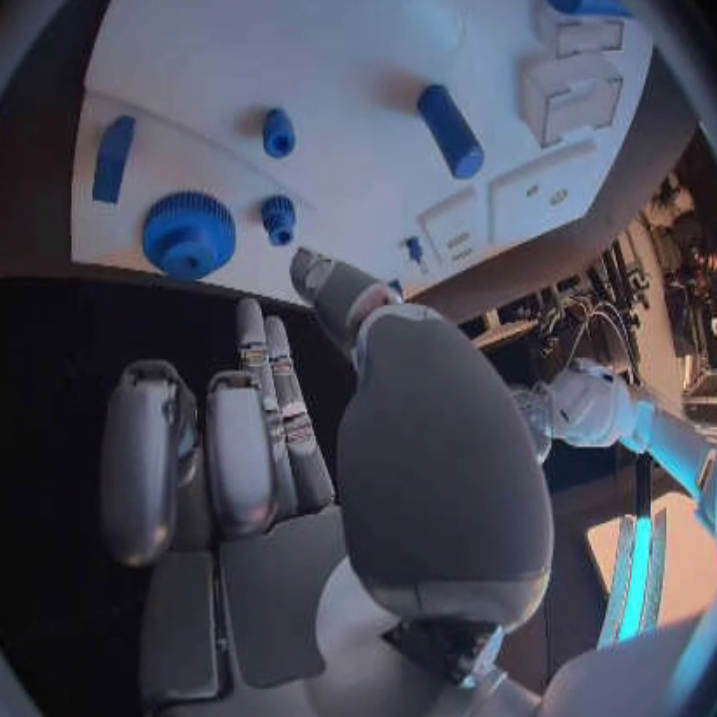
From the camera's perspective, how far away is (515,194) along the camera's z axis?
167 millimetres

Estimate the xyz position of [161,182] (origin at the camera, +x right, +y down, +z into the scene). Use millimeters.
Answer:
(-96, -73, 79)

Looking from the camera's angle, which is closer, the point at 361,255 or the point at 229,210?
the point at 229,210

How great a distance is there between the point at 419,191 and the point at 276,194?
0.101m

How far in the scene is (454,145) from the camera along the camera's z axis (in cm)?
7.9

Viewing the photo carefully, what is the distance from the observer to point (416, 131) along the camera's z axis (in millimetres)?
104

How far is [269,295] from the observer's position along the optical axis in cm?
23.5

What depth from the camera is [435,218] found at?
0.607 ft

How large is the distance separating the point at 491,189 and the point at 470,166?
0.118 m

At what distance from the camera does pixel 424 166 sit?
0.132 metres

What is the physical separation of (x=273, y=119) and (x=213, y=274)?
0.130m

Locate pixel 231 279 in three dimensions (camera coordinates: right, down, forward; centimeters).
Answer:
(-11.2, -5.8, 18.6)

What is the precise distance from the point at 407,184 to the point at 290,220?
0.082m

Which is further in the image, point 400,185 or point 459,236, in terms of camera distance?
point 459,236

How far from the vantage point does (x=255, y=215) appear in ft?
0.427

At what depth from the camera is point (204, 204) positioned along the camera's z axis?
10.3 cm
